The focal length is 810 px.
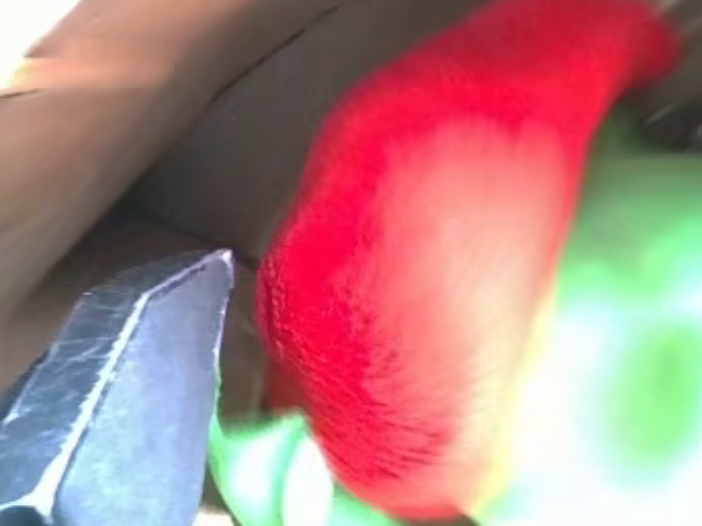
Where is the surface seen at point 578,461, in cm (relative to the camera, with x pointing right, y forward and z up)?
(3.4, 12.1, -2.9)

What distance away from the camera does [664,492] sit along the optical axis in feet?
0.387

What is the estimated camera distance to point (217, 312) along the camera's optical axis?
0.097m

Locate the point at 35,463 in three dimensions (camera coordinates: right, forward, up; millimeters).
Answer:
(-24, 65, -15)

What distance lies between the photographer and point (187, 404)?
9.0cm

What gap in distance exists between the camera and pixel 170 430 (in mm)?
84

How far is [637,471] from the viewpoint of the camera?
0.119 m

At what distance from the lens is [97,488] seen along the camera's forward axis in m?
0.069

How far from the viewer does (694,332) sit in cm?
11.8

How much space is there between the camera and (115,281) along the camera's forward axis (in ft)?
0.299

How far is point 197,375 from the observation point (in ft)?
0.309
